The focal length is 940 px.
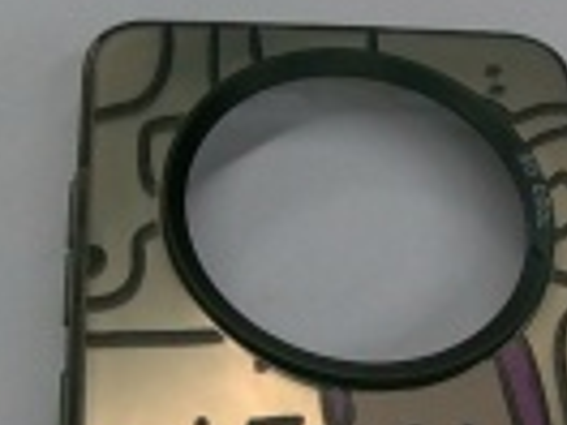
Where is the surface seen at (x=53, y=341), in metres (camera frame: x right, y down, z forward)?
(-0.032, 0.018, 0.131)

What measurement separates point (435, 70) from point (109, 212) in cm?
5.6

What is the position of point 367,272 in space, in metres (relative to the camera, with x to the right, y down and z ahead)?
(0.013, 0.009, 0.142)

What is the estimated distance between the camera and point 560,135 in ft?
0.472

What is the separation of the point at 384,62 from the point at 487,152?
2.4cm

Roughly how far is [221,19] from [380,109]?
1.29 inches

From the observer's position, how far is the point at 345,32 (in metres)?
0.151

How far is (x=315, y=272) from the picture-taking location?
0.141 m

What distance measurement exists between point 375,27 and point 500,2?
36 millimetres

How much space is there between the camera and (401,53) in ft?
0.490

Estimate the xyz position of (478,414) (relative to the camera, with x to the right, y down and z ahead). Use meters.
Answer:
(0.025, 0.026, 0.117)

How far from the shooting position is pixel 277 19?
0.168m

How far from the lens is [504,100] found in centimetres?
14.7

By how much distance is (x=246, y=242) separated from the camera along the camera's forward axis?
14.2cm

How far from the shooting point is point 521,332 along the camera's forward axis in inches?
4.89

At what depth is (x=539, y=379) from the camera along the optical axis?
4.75 inches
